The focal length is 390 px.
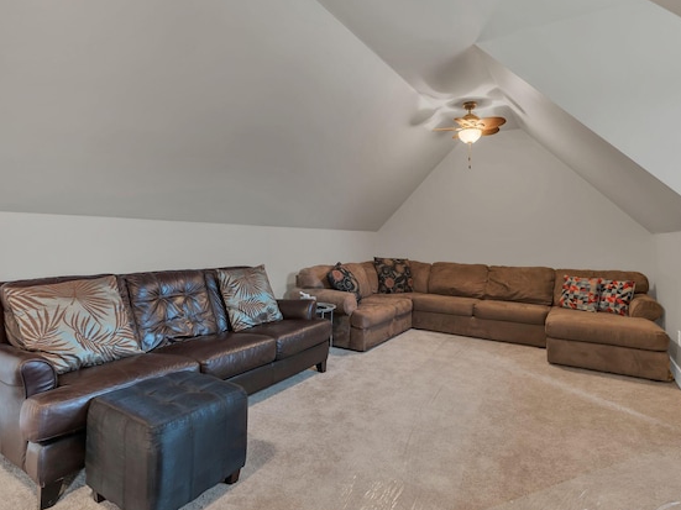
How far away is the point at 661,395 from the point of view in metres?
2.96

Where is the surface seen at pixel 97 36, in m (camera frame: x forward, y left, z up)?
(1.98, 1.20, 1.09)

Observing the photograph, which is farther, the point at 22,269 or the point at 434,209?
the point at 434,209

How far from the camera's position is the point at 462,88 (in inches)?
147

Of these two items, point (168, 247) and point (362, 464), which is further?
point (168, 247)

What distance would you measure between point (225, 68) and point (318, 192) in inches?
79.6

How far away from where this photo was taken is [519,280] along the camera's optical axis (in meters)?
4.97

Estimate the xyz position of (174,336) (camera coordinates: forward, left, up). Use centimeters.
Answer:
(291, 122, -60)

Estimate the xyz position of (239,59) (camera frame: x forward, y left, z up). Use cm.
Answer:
(255, 65, 126)

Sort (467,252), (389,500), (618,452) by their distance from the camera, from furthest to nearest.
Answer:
(467,252), (618,452), (389,500)

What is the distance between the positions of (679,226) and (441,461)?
9.27ft

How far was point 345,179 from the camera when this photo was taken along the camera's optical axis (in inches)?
180

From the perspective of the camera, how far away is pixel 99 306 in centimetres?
242

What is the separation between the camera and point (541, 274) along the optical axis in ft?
16.1

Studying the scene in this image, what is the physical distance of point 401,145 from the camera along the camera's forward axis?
15.5ft

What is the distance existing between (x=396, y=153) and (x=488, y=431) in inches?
134

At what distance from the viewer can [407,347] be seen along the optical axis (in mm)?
4310

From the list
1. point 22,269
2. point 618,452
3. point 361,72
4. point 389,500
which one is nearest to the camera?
point 389,500

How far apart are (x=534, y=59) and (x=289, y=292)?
3.39m

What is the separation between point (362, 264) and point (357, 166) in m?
1.53

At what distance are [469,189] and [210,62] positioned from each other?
14.0 ft

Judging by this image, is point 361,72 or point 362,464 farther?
point 361,72

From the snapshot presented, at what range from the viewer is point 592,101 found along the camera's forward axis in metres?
2.45
